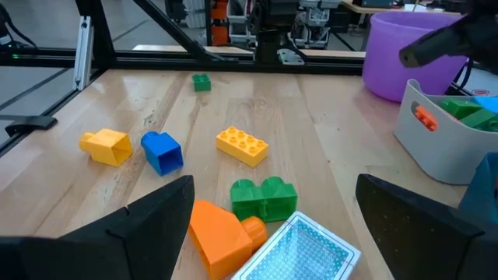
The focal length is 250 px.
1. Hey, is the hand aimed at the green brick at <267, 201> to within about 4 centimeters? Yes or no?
no
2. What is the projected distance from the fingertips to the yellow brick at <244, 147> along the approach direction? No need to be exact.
The yellow brick at <244, 147>: 20 centimeters.
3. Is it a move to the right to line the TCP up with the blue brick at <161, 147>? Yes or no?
no
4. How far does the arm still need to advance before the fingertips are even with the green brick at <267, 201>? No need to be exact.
11 centimeters in the pointing direction.
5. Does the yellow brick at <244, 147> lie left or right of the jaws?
Left, that's it.
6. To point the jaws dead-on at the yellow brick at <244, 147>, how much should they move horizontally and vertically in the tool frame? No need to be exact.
Move the gripper 2 centimeters left and 6 centimeters down.
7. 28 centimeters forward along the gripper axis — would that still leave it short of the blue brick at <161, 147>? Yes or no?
no
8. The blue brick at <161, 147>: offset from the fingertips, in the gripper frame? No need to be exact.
Measured from the fingertips in the end effector's frame, the blue brick at <161, 147> lies 11 centimeters left, 5 centimeters down and 18 centimeters forward.
